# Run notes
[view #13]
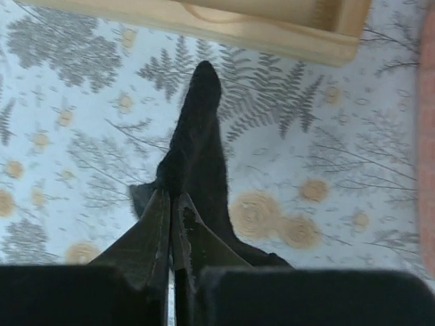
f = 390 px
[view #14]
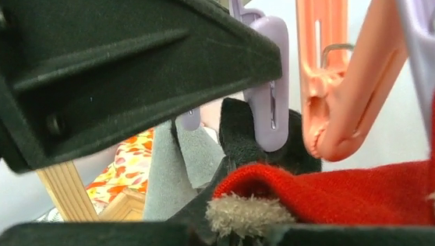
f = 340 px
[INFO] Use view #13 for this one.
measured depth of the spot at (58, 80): 34.8 centimetres
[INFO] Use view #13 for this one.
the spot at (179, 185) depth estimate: 14.5 centimetres
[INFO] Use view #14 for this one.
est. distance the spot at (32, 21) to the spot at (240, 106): 8.3 centimetres
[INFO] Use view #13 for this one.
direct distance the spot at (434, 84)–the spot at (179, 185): 21.3 centimetres
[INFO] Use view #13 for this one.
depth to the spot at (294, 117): 33.1 centimetres
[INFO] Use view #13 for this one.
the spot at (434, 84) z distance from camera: 27.2 centimetres
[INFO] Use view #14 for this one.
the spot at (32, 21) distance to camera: 9.0 centimetres
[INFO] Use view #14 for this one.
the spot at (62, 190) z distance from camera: 50.2 centimetres
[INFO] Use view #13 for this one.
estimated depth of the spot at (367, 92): 32.3 centimetres
